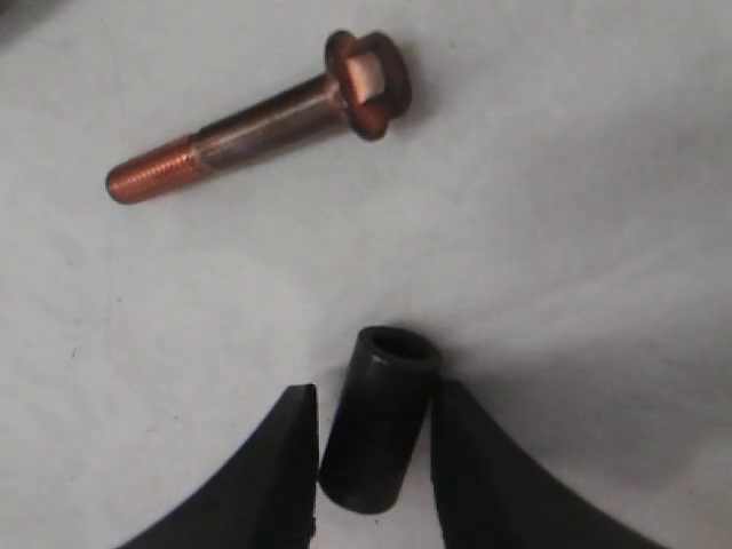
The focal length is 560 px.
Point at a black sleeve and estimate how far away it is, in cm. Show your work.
Position in the image: (378, 435)
Edge pixels: (352, 510), (408, 331)
Apparent size = sqrt((408 - 352)**2 + (510 - 331)**2) = 188 px
Actual size ~ 3.7 cm
Distance from the camera = focal length * actual size / apparent size = 560 * 3.7 / 188 = 11.0 cm
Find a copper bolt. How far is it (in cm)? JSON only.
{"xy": [264, 114], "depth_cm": 10.9}
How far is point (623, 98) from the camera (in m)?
0.101
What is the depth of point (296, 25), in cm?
11.9
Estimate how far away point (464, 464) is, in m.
0.088
